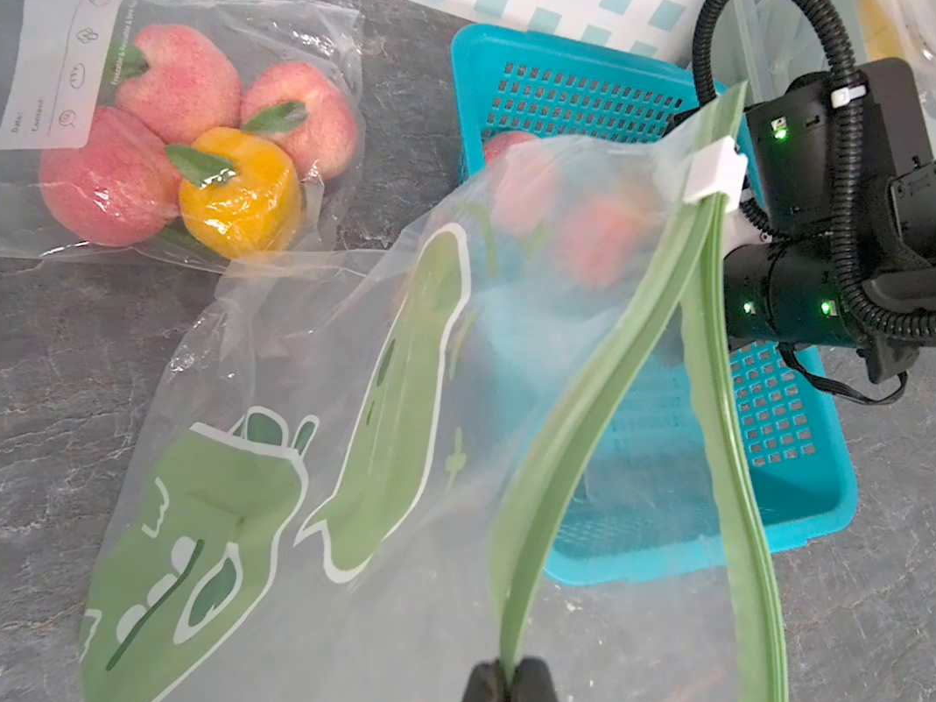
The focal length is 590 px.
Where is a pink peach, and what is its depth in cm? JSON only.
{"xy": [320, 136], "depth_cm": 38.6}
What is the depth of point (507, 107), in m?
0.461
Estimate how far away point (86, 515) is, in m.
0.322
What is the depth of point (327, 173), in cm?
39.4
